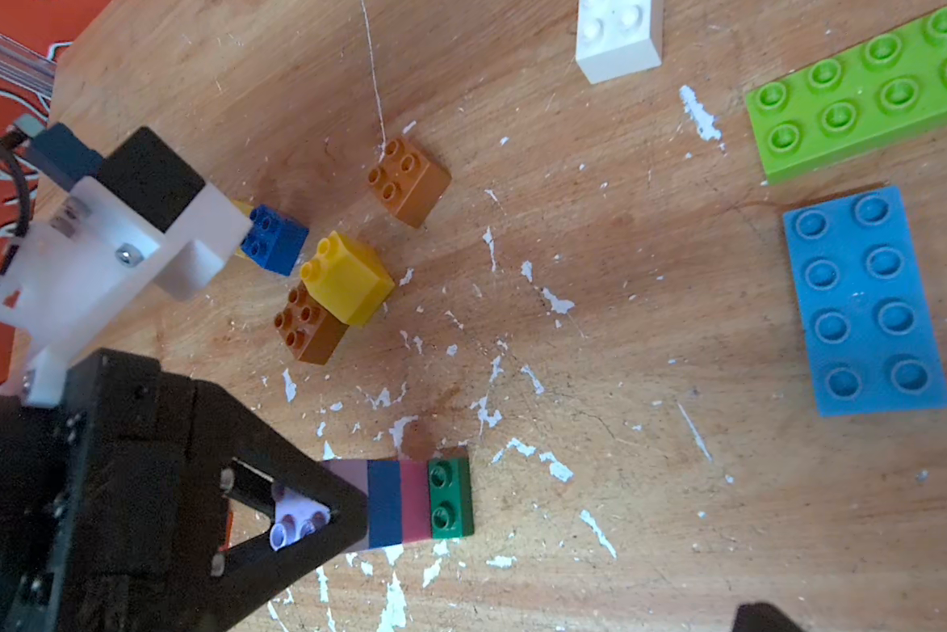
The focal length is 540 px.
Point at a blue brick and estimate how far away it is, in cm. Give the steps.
Position in the image: (873, 356)
Edges: (837, 199), (886, 411)
Size in the image = sqrt((886 - 837)^2 + (411 - 199)^2) = 218 px
Real size ≈ 6.4 cm
Depth = focal length * real size / size in the image = 540 * 6.4 / 218 = 15.9 cm
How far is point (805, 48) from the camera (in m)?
0.200
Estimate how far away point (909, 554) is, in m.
0.158
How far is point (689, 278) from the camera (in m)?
0.208
